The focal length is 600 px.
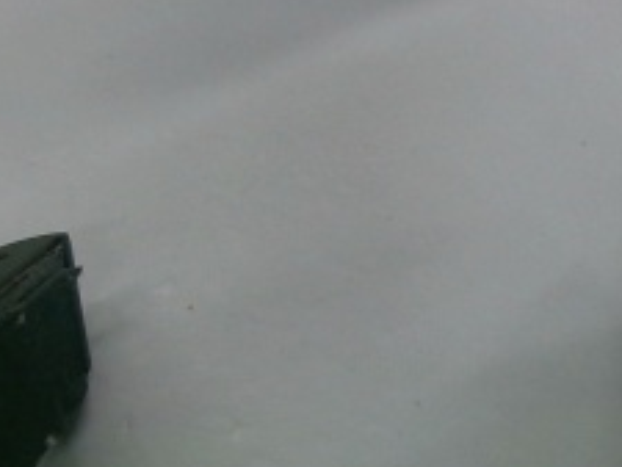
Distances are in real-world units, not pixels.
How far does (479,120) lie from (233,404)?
70 millimetres

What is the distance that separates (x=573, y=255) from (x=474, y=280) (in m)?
0.02

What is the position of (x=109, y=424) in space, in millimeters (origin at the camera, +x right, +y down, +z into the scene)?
(-32, 30, 95)

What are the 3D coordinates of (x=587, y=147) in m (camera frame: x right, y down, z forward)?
(0.053, -0.016, 0.113)

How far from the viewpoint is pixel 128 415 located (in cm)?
9.6

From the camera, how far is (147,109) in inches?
4.76

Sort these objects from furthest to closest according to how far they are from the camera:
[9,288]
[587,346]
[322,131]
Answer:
1. [322,131]
2. [587,346]
3. [9,288]

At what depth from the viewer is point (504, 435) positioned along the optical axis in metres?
0.09

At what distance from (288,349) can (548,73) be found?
76 millimetres

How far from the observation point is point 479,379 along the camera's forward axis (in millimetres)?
95

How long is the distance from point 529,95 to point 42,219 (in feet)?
0.31

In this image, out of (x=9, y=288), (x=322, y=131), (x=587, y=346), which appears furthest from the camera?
(x=322, y=131)

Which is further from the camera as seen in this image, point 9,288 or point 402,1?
point 402,1

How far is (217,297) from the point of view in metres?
0.10

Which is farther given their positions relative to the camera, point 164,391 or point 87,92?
point 87,92

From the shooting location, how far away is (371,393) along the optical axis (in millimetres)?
95

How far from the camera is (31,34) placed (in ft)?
0.43

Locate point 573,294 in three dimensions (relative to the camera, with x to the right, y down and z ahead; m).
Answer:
(0.045, 0.011, 0.101)

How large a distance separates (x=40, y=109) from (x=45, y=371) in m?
0.07

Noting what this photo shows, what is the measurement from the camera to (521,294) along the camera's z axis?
3.98 inches

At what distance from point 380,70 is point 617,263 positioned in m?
0.06

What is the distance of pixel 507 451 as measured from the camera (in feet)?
0.30

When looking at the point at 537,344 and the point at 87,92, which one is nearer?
the point at 537,344
